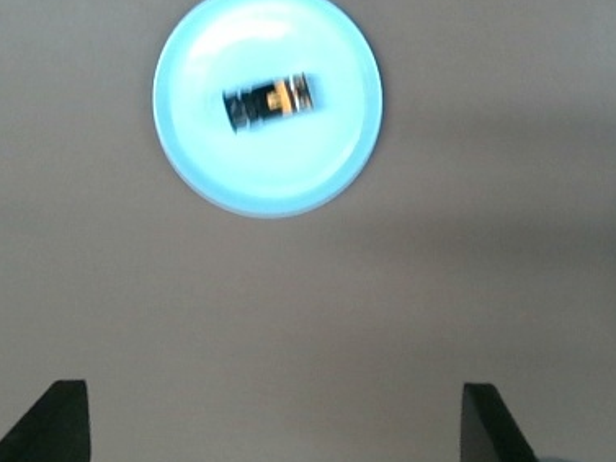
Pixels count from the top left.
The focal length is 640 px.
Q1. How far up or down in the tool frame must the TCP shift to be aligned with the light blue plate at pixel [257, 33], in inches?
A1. Shift 5.8 in up.

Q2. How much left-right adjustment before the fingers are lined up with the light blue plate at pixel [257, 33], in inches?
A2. It's 1.5 in to the left.

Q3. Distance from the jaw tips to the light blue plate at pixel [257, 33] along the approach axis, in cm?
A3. Close to 36.1 cm.

